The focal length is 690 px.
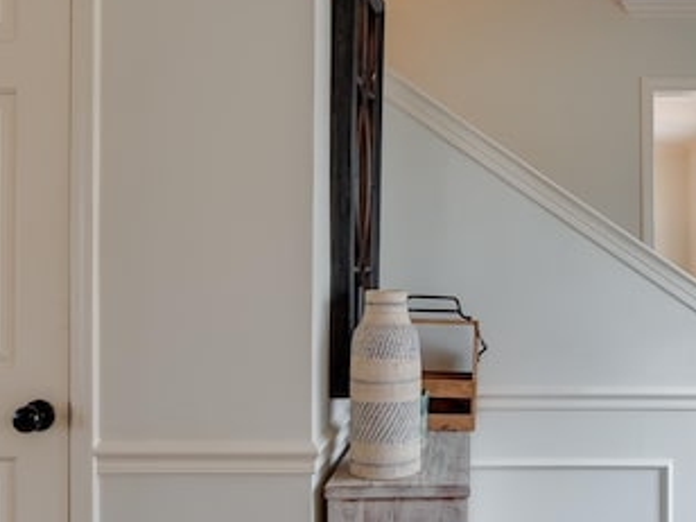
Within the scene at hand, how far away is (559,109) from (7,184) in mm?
2315

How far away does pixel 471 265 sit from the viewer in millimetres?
2131

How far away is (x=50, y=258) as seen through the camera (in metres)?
1.68

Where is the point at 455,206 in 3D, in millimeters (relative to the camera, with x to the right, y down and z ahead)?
(339, -168, 2128)

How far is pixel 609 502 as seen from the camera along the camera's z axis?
206 centimetres

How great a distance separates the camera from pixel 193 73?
5.32ft

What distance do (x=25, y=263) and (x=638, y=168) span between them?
8.21 ft

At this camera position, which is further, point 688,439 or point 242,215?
point 688,439

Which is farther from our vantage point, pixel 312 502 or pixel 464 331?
pixel 464 331

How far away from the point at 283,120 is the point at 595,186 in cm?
200

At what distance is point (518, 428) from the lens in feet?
7.02

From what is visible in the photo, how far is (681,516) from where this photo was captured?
199cm

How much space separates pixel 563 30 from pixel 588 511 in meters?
2.19

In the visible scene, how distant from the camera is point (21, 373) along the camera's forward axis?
168cm

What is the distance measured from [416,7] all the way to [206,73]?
1956 mm

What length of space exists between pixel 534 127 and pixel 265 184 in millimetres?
1949

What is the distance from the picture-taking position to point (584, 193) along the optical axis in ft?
10.2

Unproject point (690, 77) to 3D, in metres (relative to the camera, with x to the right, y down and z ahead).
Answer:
(1.61, -0.87, 3.04)

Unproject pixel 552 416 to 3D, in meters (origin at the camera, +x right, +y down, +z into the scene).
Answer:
(0.65, 0.49, 2.11)

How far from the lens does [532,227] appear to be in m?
2.09

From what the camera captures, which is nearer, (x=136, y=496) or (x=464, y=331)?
(x=136, y=496)
